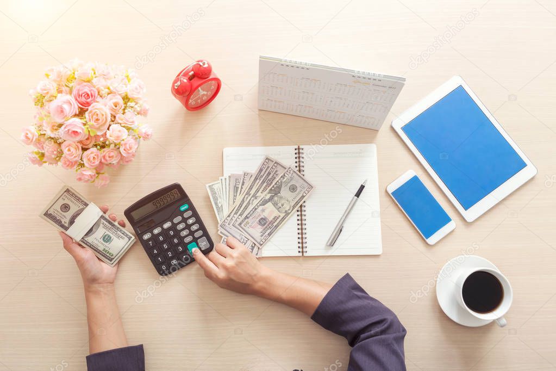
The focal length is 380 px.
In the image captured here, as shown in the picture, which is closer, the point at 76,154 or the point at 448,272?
the point at 76,154

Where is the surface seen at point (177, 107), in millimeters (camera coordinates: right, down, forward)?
(-272, -210, 1020)

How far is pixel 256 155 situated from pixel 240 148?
0.05m

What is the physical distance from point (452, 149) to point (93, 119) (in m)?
0.87

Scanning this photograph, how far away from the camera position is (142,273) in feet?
3.18

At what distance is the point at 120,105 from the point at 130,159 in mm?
125

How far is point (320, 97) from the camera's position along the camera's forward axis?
93 cm

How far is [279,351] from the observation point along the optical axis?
3.08ft

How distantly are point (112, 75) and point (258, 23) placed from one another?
1.43 feet

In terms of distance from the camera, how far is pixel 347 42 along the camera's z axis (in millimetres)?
1040

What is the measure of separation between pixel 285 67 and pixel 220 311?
2.03 feet

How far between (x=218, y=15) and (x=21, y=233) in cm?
79

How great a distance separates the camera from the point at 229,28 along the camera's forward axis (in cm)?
104

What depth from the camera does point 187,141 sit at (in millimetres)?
1010

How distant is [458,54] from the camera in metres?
1.04

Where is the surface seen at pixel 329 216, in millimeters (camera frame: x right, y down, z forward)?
(135, 83, 993)

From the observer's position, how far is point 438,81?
3.39ft

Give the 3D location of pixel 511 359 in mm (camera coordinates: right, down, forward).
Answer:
(599, 446, 962)

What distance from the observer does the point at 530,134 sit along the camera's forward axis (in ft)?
3.36

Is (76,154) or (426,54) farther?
(426,54)
